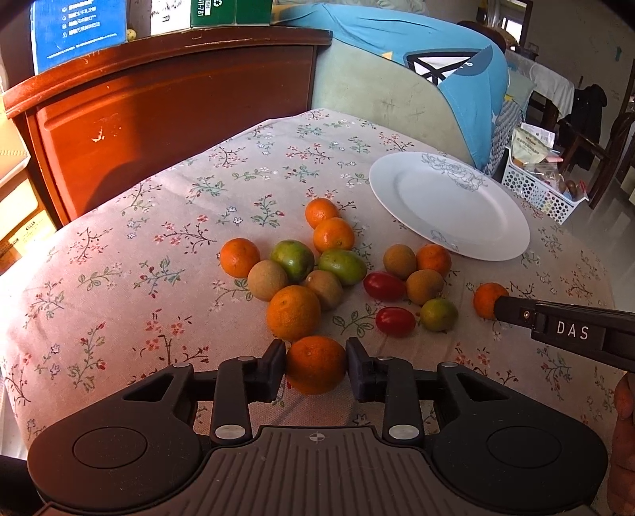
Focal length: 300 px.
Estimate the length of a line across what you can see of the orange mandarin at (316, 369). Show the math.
Real size ≈ 2.9 cm
Edges: (316, 335), (316, 395)
Size in the image = 395 - 335 = 60 px
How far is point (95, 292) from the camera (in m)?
0.188
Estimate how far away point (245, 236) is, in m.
0.250
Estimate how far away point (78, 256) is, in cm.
21.1
